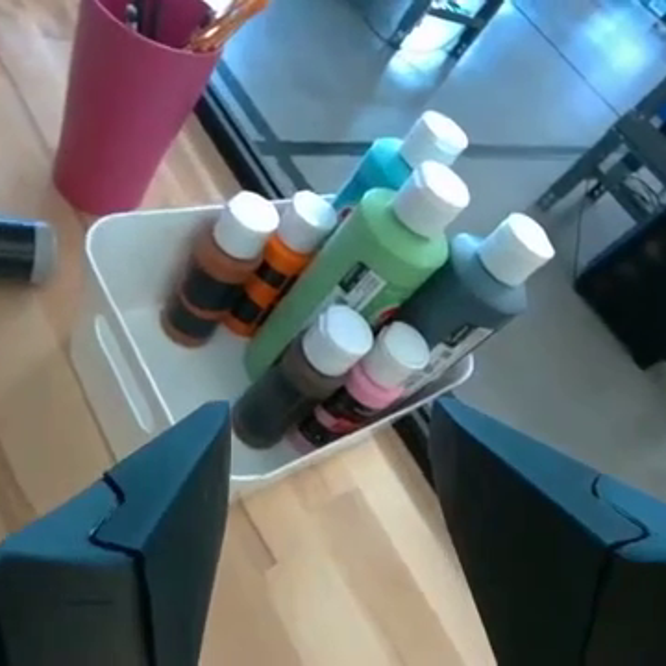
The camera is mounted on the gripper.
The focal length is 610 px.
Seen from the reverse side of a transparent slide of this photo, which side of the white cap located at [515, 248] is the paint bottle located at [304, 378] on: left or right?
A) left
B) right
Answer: B
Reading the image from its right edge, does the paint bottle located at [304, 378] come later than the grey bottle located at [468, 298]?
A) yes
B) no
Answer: A
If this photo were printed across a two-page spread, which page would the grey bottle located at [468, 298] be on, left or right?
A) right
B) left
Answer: A
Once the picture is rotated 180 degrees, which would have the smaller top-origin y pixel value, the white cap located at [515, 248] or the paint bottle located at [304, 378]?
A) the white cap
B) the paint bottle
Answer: B
